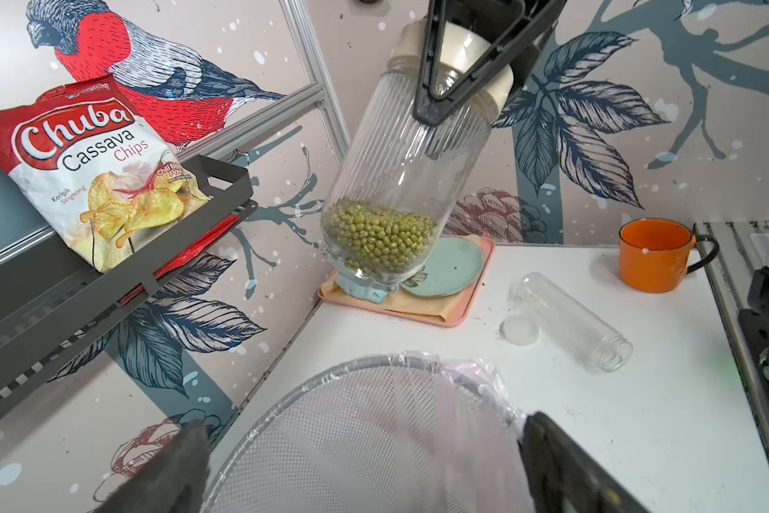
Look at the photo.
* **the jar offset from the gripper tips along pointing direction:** 12.9 cm
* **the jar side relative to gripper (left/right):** right
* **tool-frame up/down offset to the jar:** 3.6 cm up
